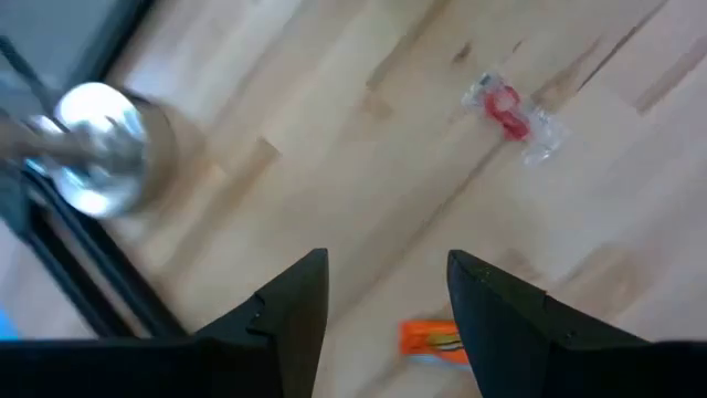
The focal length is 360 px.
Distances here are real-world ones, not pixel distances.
Length of the straight line joining the spot at 472,38 and the spot at 546,209?
Approx. 0.145 m

How far into the scene is the spot at 546,209, counting from the camera?
Approx. 0.268 m

In this picture, how far from the camera is the spot at 451,358?
Approx. 0.276 m

